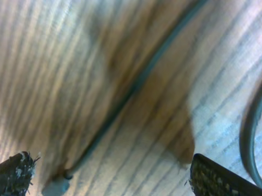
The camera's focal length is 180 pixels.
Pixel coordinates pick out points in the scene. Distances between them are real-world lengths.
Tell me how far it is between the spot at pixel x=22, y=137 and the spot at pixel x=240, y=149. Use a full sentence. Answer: Going straight from the spot at pixel x=22, y=137 to the spot at pixel x=240, y=149 covers 12.6 cm.
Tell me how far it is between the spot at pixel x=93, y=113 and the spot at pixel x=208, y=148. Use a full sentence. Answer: Going straight from the spot at pixel x=93, y=113 to the spot at pixel x=208, y=148 covers 6.6 cm.
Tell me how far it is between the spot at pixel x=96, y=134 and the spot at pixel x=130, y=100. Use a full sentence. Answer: Going straight from the spot at pixel x=96, y=134 to the spot at pixel x=130, y=100 covers 2.9 cm.
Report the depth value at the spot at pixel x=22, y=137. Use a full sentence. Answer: Relative to the camera, the spot at pixel x=22, y=137 sits at a depth of 10.2 cm.
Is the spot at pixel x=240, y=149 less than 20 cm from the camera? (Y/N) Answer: Y
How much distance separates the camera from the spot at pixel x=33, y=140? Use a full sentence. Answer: From the lens, the spot at pixel x=33, y=140 is about 10.3 cm away.
